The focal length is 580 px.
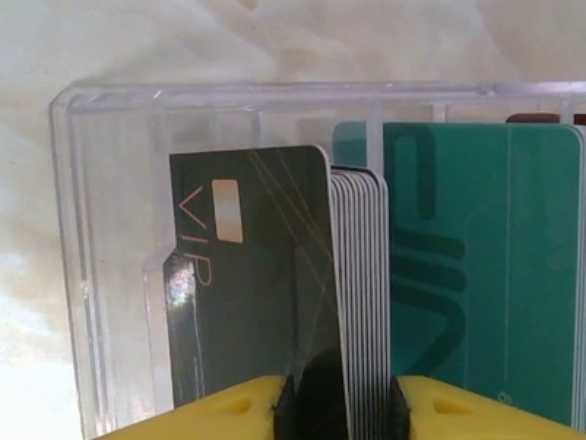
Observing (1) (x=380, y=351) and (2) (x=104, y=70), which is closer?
(1) (x=380, y=351)

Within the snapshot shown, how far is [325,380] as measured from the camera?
8.7 cm

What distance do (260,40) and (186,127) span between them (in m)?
0.027

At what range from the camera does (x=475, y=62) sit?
14.9 centimetres

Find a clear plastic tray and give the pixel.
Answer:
(108, 198)

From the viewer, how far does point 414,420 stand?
0.074 m

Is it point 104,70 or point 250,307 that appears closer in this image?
point 250,307

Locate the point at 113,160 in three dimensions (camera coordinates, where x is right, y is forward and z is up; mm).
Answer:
(-39, 128, 13)

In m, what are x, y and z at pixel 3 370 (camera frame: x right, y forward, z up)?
(-0.062, 0.130, -0.032)

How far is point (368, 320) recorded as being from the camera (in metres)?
0.085

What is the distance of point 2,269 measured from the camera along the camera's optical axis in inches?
4.98

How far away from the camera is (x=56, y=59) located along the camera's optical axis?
122mm

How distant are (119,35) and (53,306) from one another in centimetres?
6.0

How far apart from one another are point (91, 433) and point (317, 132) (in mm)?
88

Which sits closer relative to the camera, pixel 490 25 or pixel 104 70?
pixel 104 70

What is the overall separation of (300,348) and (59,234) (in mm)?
66

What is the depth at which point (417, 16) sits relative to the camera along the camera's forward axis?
14.2 centimetres

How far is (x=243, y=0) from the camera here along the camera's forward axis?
0.426 feet
